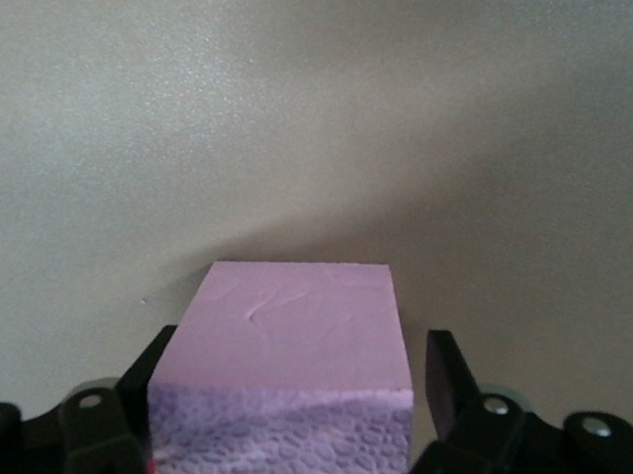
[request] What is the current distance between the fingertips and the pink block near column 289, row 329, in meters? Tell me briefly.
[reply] Right now, the pink block near column 289, row 329 is 0.040 meters from the gripper tips.
